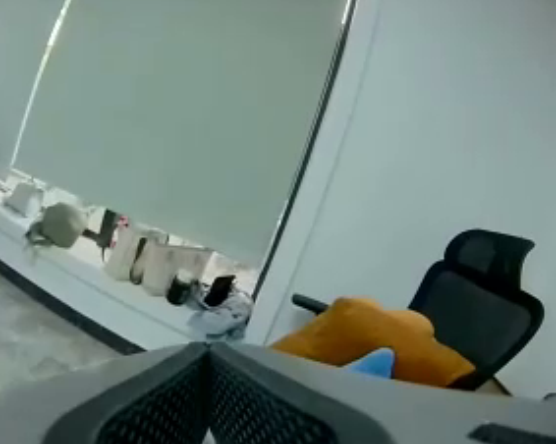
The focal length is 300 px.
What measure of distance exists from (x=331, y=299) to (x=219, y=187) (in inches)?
27.90

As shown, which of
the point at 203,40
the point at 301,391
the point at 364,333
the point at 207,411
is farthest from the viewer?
the point at 203,40

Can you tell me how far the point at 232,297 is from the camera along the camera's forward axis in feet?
4.289

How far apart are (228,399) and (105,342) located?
60.33 inches

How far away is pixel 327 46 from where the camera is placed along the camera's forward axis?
51.69 inches

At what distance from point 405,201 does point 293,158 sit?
1.713ft

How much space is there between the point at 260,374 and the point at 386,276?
1181 millimetres

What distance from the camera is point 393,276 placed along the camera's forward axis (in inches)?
46.25

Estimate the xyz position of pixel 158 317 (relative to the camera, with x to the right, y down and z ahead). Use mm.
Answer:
(-517, 437, 1230)

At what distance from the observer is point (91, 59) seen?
1321 mm

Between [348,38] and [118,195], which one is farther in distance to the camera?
[118,195]

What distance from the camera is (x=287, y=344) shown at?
86.3cm

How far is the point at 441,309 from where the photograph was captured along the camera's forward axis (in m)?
0.981

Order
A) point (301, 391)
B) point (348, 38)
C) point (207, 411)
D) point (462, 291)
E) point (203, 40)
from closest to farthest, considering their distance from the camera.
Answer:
point (301, 391)
point (207, 411)
point (462, 291)
point (348, 38)
point (203, 40)

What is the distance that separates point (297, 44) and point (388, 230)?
3.087ft

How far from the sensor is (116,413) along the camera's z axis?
58mm

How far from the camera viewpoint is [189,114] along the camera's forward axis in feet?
4.453

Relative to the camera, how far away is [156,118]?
1.359 metres

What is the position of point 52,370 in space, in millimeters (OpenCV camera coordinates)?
(-887, 645, 938)

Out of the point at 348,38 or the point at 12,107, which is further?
the point at 12,107

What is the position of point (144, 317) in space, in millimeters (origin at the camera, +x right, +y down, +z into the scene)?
(-591, 450, 1242)

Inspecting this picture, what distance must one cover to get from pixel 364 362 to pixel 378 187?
0.705 meters

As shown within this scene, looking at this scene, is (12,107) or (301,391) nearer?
(301,391)
